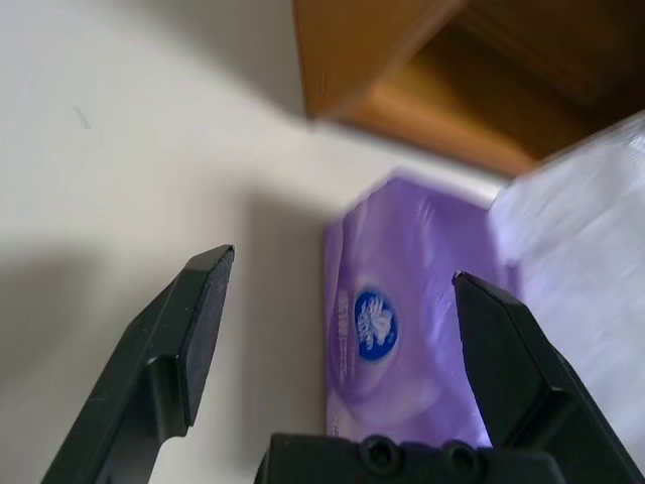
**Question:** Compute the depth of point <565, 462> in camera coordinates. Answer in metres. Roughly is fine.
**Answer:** 0.07 m

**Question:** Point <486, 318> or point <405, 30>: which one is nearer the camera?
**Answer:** point <486, 318>

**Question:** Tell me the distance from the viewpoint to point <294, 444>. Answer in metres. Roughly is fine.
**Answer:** 0.06 m

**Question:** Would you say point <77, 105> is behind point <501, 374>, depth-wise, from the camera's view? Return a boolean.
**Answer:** true

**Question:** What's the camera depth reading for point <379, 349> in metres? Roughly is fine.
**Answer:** 0.15 m

